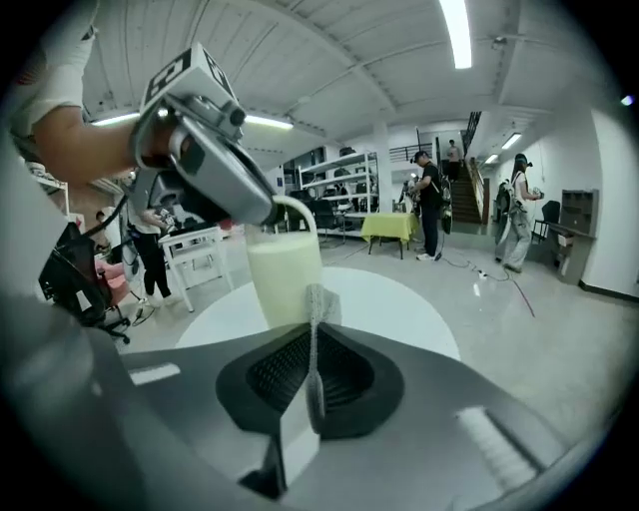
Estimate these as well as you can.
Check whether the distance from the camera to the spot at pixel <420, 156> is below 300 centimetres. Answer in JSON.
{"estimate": true}
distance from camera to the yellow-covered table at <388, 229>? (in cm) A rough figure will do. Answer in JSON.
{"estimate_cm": 209}
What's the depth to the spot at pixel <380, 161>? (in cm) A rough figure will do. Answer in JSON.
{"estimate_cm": 293}
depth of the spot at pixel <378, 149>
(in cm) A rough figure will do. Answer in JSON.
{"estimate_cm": 288}
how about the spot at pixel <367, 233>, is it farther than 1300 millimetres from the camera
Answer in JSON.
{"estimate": true}
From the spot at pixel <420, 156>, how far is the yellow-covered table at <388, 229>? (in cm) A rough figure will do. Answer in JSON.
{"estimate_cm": 130}
